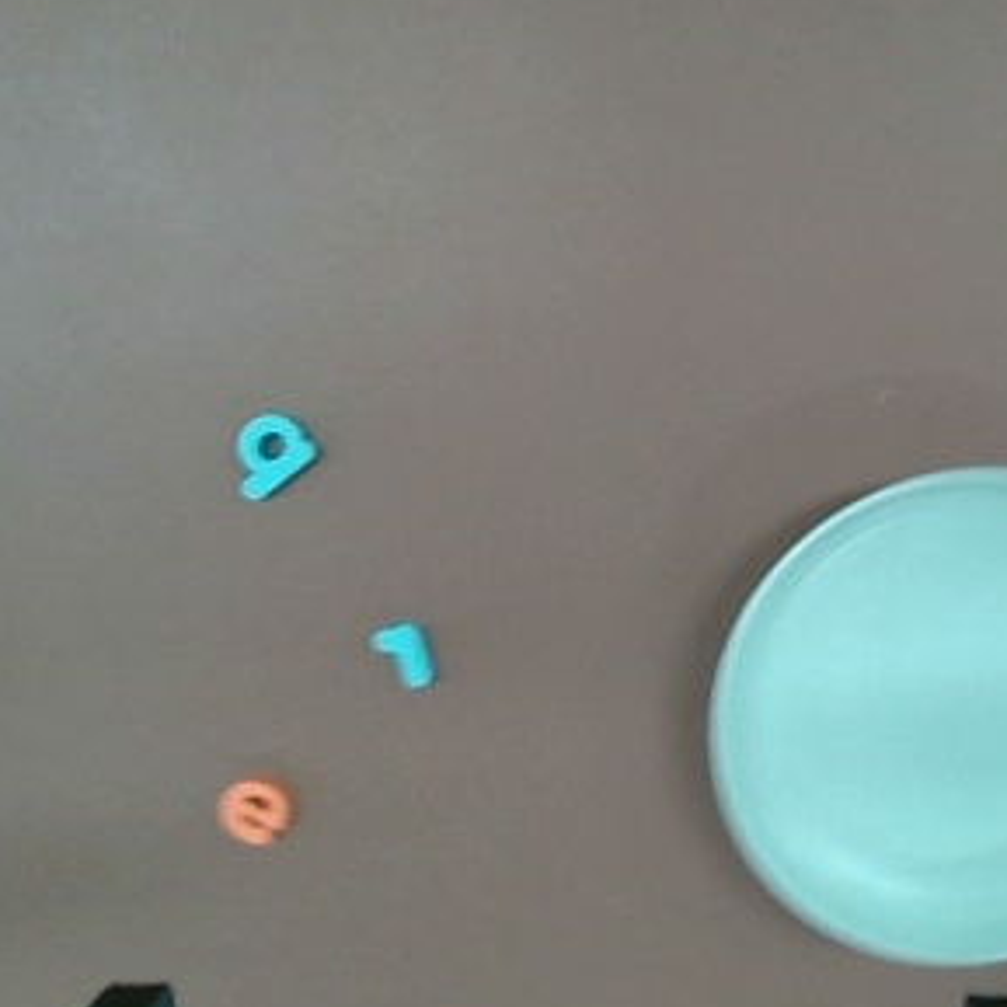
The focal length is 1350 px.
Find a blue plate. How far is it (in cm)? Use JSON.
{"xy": [966, 712], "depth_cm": 53.8}
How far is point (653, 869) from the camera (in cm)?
55.2
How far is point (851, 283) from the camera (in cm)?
51.2
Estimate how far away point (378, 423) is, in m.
0.52
